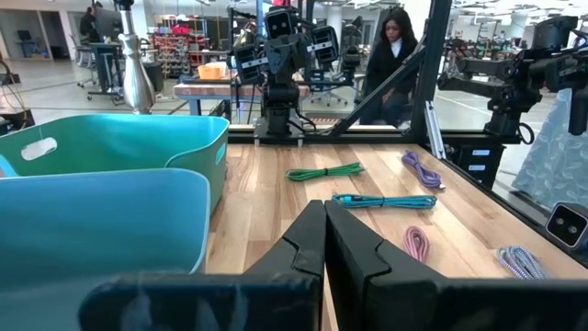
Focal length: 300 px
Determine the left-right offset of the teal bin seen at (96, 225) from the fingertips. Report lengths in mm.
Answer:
210 left
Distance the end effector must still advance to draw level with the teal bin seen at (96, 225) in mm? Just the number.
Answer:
160
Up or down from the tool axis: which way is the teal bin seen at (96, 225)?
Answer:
down
